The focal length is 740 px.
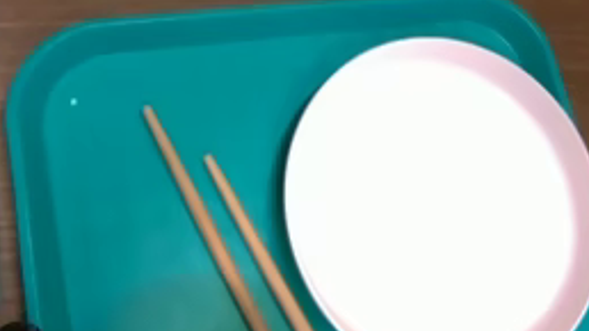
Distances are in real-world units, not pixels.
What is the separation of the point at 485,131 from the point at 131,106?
195mm

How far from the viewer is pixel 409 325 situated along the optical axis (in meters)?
0.382

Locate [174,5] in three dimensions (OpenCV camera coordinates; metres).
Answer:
(-0.062, -0.086, 0.402)

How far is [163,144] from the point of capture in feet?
1.229

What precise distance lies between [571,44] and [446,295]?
0.627 ft

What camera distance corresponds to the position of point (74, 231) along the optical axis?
35.9cm

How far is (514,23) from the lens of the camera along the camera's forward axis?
1.444 ft

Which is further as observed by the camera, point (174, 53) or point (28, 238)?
point (174, 53)

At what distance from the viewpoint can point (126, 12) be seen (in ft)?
1.297

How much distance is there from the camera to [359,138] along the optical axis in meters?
0.400

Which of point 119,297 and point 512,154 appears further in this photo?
point 512,154

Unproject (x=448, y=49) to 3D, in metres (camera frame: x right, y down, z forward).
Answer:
(0.088, -0.066, 0.412)

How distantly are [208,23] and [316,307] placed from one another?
154mm

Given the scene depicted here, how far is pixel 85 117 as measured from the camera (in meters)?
0.373

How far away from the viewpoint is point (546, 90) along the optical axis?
0.436 metres

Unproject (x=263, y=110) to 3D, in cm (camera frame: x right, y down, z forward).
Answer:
(-1.5, -2.9, 39.5)

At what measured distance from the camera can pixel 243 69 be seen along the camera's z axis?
39.9 cm

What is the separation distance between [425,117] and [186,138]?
13.2 centimetres

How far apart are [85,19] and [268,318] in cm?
17.5

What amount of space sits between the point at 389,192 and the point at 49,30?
19.0cm
